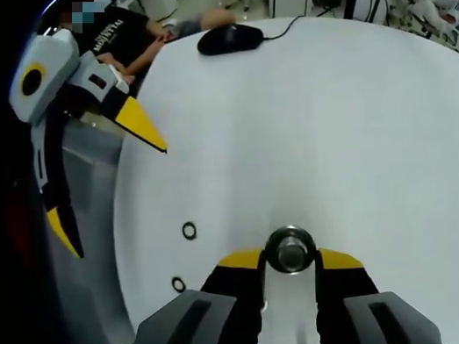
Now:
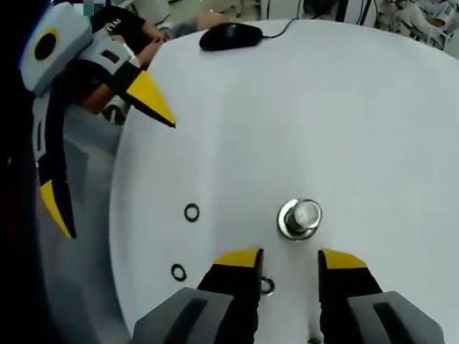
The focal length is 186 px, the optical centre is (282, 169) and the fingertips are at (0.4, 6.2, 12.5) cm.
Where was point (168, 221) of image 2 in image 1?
[167, 237]
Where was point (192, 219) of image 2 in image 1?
[190, 237]
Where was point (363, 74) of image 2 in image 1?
[371, 79]
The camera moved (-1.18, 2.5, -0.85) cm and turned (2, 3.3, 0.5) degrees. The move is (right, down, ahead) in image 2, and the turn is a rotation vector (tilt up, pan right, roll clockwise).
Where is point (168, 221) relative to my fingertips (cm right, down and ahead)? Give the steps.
Match in image 1: (167, 237)
Lens distortion: too large to triangulate
Depth by eye: about 16.2 cm
Right of the camera: about -11.9 cm
Down from the camera: about 5.4 cm
From the fingertips = (right, down, depth) - fingertips = (-11.9, 5.4, 16.2) - (0.4, 6.2, 12.5) = (-12.3, -0.8, 3.7) cm
Between the fingers? no
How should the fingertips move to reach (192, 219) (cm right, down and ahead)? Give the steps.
Match in image 1: (190, 237)
Lens distortion: too large to triangulate
Depth by eye: about 16.4 cm
Right of the camera: about -8.9 cm
Down from the camera: about 5.0 cm
From the fingertips = (right, down, depth) - fingertips = (-8.9, 5.0, 16.4) - (0.4, 6.2, 12.5) = (-9.3, -1.2, 3.9) cm
Between the fingers? no
